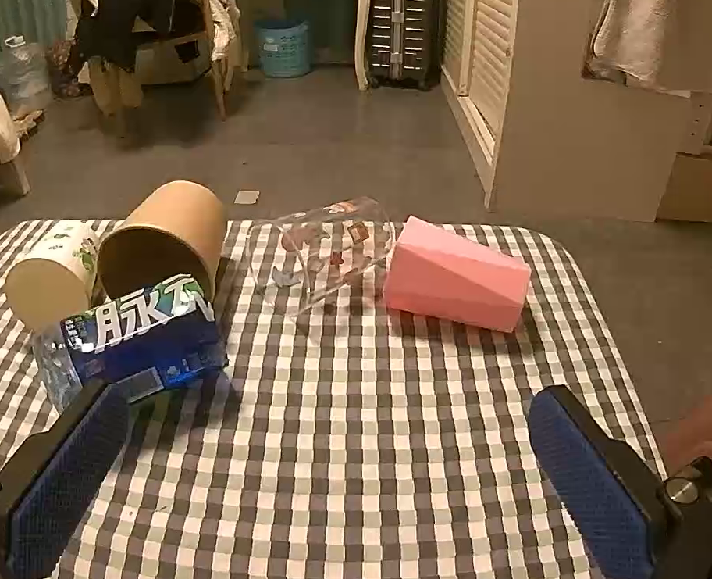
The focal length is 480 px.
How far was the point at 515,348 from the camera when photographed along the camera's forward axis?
0.33m

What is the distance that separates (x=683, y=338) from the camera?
1025 millimetres

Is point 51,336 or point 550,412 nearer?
point 550,412

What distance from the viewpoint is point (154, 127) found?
75.02 inches

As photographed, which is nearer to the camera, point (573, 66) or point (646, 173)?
point (573, 66)

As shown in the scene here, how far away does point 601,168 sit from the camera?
50.45 inches

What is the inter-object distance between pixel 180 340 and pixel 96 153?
185.1 cm

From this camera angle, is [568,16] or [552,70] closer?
[568,16]

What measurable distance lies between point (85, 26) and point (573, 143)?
177.7 centimetres

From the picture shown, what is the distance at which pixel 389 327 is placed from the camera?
35.0cm

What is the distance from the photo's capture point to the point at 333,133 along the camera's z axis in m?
1.85

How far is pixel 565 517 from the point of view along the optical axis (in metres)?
0.23

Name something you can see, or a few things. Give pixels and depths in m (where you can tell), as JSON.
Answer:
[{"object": "clear cup", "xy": [324, 252]}, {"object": "blue bottle", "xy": [137, 346], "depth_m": 0.248}, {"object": "pink cup", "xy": [457, 284], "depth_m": 0.321}]

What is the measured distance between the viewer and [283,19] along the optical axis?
2.33m

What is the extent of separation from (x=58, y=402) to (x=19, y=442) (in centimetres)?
6.4

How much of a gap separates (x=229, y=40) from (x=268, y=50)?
63.7 centimetres

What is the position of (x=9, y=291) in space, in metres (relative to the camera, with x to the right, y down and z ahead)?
(-0.257, 0.007, 0.292)

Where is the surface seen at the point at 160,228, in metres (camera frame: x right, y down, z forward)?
(-0.126, -0.038, 0.292)
